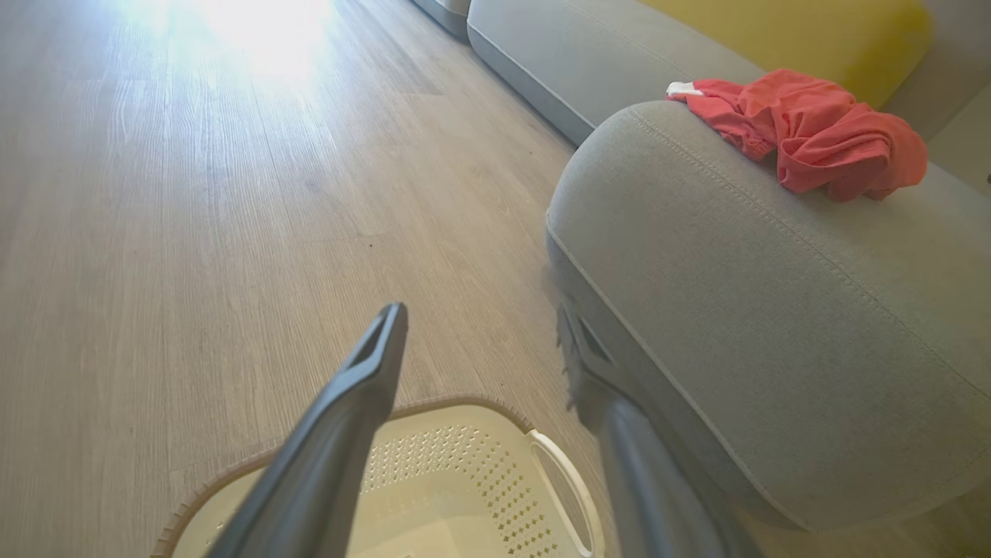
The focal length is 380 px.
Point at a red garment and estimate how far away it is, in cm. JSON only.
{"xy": [852, 148], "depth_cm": 34.0}
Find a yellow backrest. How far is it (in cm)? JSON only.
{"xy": [848, 41], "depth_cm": 99.8}
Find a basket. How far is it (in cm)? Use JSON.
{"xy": [459, 498], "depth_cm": 42.0}
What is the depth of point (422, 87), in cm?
119.1
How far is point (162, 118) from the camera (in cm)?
75.3
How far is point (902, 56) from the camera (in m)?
1.009
